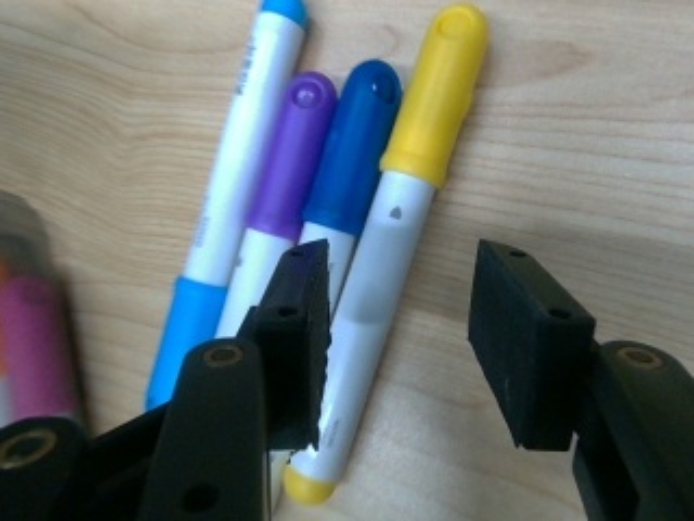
As for the spot at pixel [280, 426] and the yellow marker @ [395, 233], the farther away is the yellow marker @ [395, 233].
Relative to the camera, the spot at pixel [278, 348] sits at a depth of 3 inches.
The spot at pixel [584, 48] lies at roughly 5 inches from the camera.
Seen from the camera, the blue marker @ [348, 163] lies at a depth of 5 inches.
The depth of the spot at pixel [660, 44] is 5 inches.
